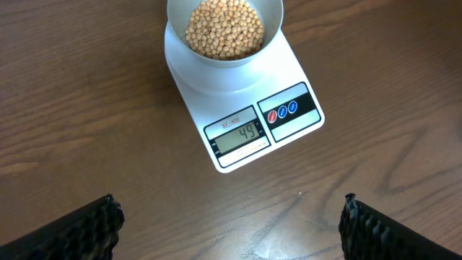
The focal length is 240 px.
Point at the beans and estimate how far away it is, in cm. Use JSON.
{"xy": [225, 28], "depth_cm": 26.7}
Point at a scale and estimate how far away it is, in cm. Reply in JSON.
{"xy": [189, 87], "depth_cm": 28.5}
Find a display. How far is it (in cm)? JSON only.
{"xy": [240, 133], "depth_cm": 28.6}
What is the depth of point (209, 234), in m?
0.283
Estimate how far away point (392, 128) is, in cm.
31.5
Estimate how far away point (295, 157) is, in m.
0.303
